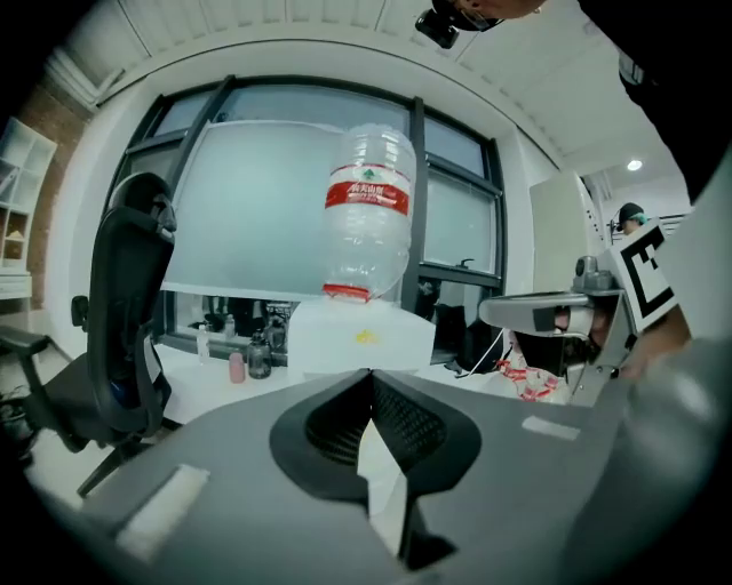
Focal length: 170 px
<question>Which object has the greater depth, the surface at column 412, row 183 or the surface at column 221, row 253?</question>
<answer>the surface at column 221, row 253</answer>
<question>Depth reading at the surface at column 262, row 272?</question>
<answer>approximately 88.3 centimetres</answer>
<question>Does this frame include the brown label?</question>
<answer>no</answer>
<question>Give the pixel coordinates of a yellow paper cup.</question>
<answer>yellow paper cup not visible</answer>
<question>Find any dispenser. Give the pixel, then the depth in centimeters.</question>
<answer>column 360, row 337, 29.8 centimetres</answer>
